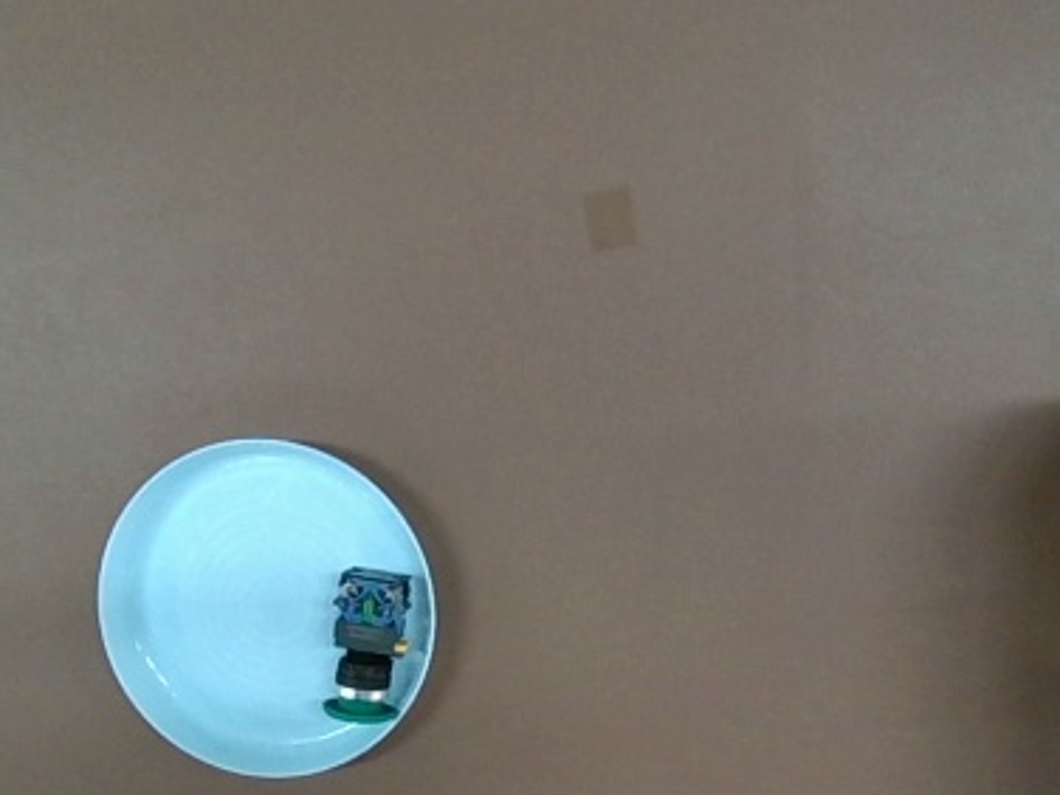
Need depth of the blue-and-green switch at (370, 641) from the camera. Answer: 56.8 centimetres
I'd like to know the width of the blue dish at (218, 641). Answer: 18.6 centimetres
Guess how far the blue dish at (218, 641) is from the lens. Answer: 60.0 centimetres
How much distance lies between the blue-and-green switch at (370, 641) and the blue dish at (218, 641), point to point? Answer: 9.5 centimetres
